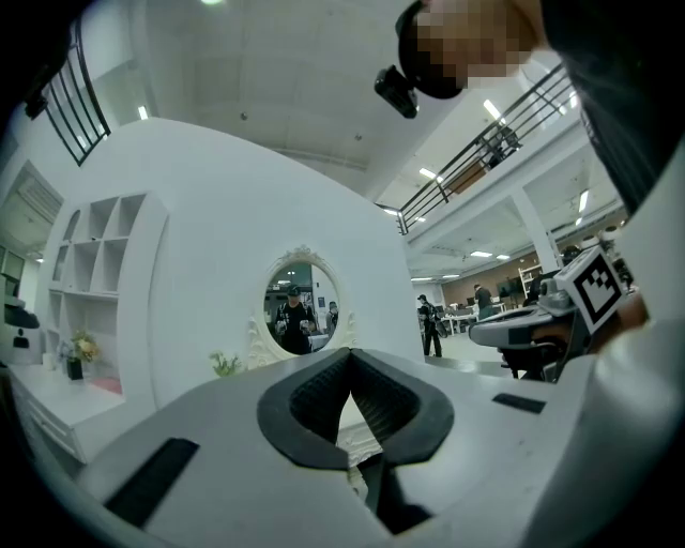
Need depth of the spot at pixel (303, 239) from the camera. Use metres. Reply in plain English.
Looking through the camera, the spot at pixel (303, 239) is about 1.072 metres away.
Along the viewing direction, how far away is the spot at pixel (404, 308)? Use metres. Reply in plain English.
The spot at pixel (404, 308) sits 1.225 metres from the camera.
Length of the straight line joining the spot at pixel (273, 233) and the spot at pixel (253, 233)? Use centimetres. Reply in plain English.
The 3D distance between the spot at pixel (273, 233) and the spot at pixel (253, 233) comes to 13.3 centimetres.
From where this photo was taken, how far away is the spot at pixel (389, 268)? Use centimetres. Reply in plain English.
Measured from the camera, the spot at pixel (389, 268) is 129.1 centimetres away.
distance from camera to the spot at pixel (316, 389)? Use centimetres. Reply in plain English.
The camera is separated from the spot at pixel (316, 389) by 7.1 centimetres.
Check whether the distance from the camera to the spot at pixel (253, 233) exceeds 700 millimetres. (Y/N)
Y.
